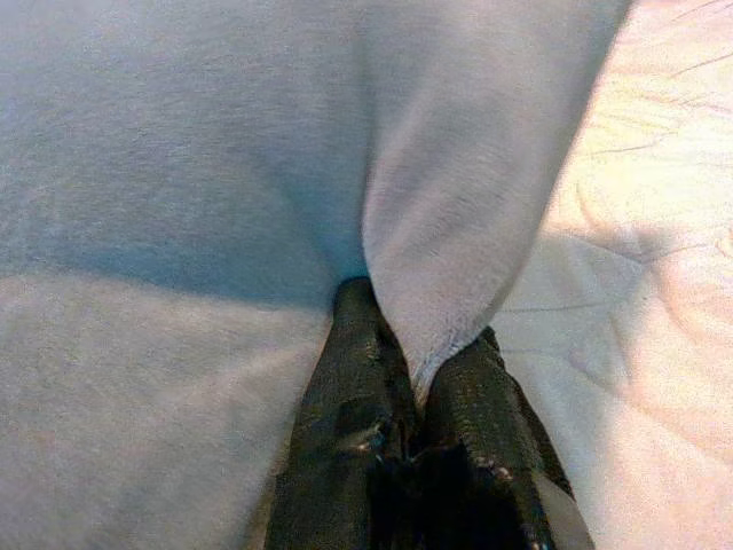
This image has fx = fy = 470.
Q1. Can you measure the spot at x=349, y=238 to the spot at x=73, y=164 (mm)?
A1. 49

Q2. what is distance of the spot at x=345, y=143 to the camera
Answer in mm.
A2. 84

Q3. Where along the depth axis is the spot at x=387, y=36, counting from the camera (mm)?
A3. 80

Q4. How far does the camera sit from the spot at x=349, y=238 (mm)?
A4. 92

